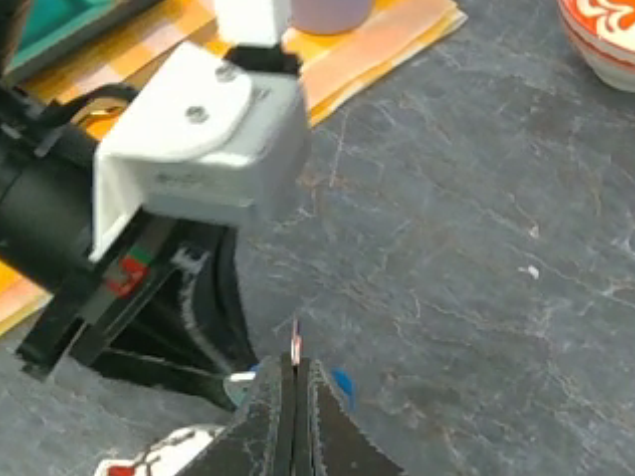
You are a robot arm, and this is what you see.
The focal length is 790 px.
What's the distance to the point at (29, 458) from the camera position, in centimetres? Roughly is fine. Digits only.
37
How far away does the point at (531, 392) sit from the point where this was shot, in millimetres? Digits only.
380
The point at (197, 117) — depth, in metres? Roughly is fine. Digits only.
0.21
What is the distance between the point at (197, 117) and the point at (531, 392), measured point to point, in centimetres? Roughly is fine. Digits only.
24
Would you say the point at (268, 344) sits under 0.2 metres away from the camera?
No
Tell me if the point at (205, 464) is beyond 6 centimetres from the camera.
Yes
